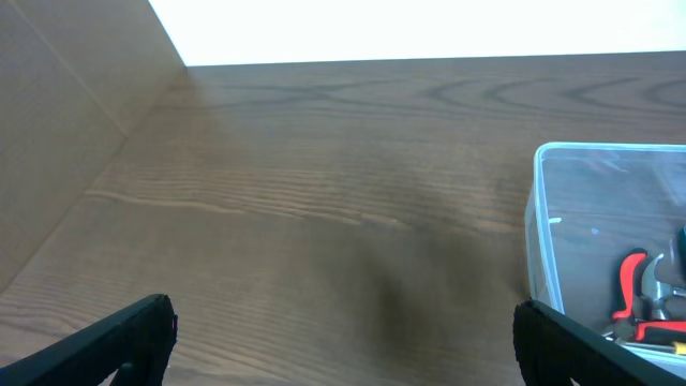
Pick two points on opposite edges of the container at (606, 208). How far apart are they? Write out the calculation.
True span ≈ 16.7 cm
Edge pixels: (605, 144), (605, 329)
Span in the image = 329 − 144 = 185 px
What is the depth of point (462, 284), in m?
0.357
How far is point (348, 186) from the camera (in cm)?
46.2
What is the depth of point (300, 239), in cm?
42.3
